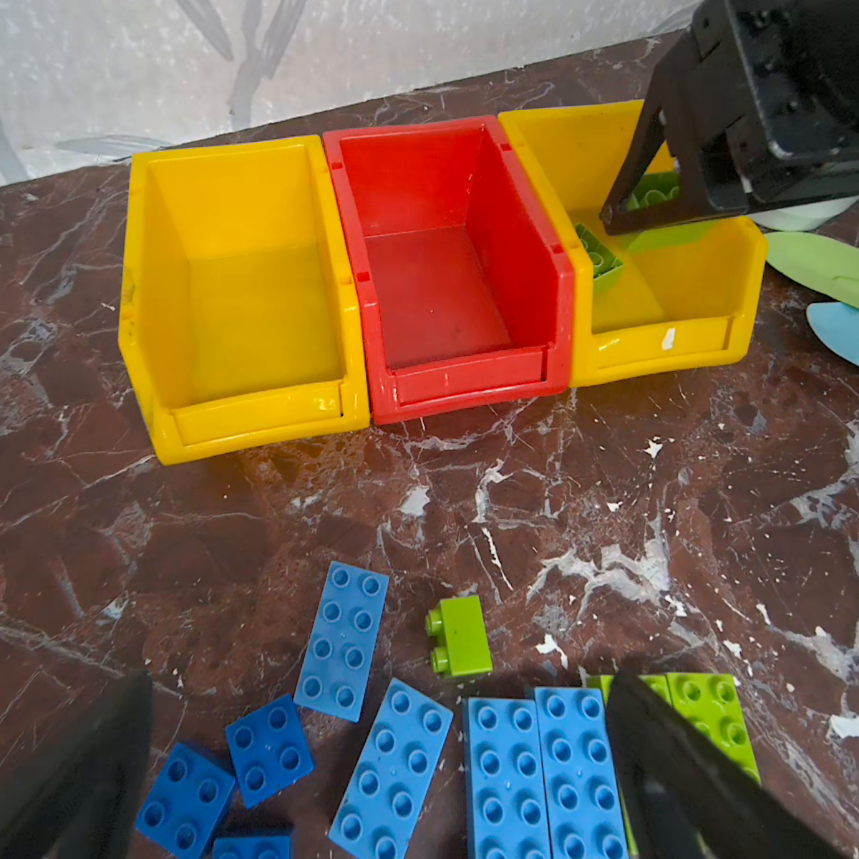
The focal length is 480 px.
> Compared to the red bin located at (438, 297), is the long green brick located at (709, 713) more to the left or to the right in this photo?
right
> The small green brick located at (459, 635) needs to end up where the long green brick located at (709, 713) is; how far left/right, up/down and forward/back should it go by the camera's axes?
right by 11.6 cm, down by 3.2 cm and back by 0.5 cm
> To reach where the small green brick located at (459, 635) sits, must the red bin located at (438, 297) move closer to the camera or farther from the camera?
closer
